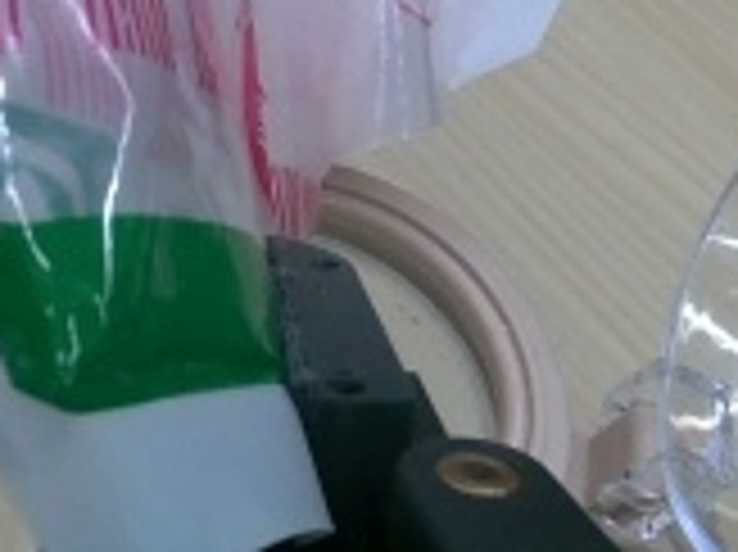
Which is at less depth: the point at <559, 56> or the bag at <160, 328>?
The bag at <160, 328>.
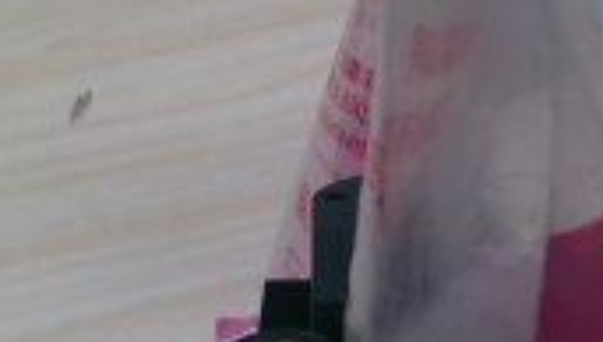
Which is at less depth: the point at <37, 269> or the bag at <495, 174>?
The bag at <495, 174>.
